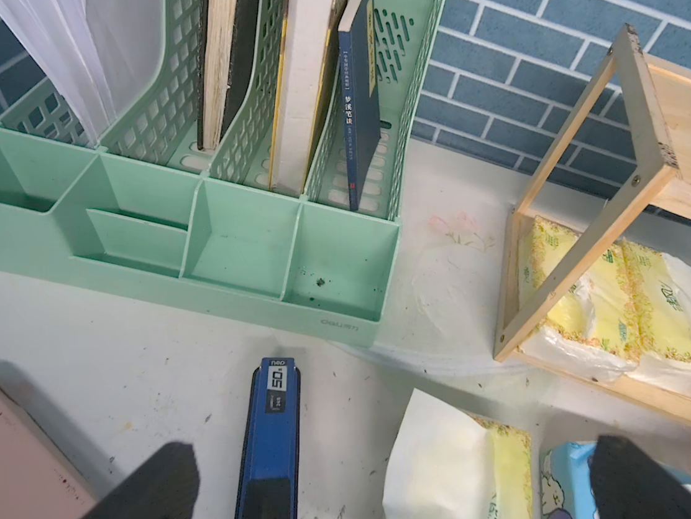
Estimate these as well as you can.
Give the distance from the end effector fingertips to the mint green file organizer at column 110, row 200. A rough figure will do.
356 mm.
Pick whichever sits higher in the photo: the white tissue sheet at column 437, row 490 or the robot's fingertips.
The robot's fingertips.
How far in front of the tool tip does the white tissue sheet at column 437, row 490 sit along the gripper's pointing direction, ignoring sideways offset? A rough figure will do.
101 mm.
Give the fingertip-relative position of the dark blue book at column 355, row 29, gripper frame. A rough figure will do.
Left by 32 mm; up by 55 mm; forward by 310 mm.
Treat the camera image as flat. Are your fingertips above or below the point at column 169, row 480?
Above.
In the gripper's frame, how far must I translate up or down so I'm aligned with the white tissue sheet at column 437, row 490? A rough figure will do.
Down by 184 mm.
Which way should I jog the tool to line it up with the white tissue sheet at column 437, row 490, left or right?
Right.
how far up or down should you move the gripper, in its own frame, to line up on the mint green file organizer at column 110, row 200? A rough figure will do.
Down by 66 mm.
